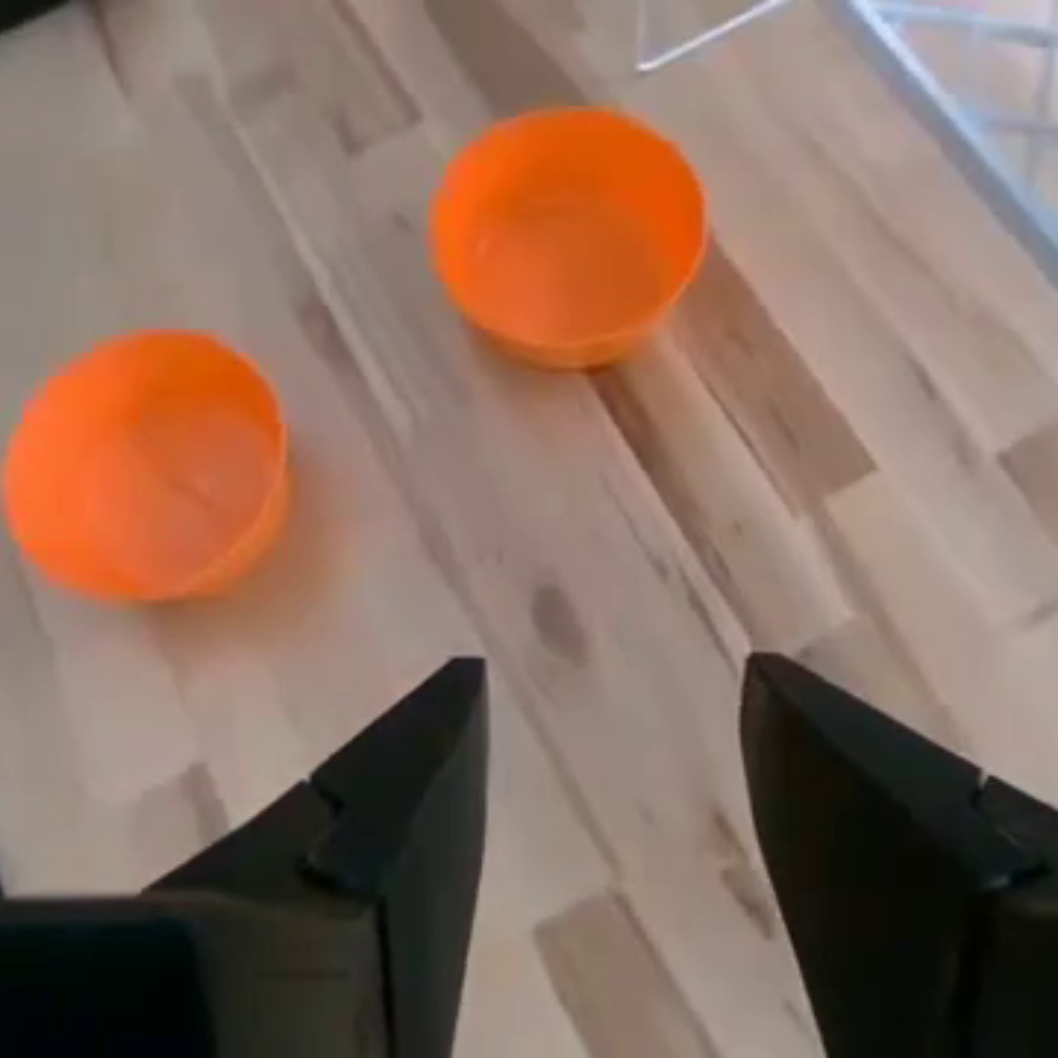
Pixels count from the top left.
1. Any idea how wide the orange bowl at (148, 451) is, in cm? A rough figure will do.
About 12 cm, judging by the image.
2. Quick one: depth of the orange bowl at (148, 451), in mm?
440 mm from the camera.
